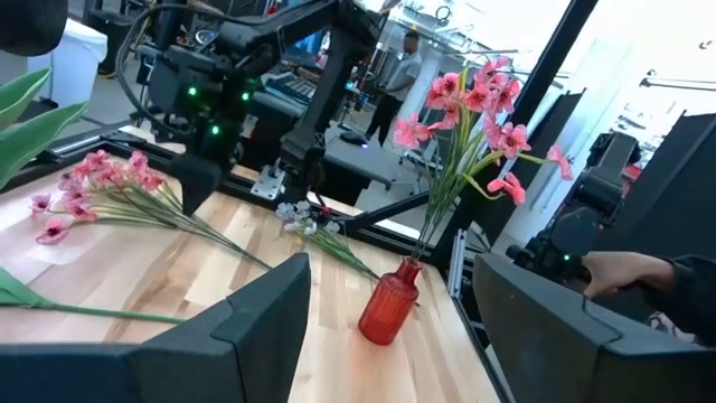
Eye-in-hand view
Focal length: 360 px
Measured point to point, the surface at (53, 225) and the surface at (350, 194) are 75.4 cm apart.
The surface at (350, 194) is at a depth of 111.4 cm.
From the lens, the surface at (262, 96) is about 101.2 cm away.
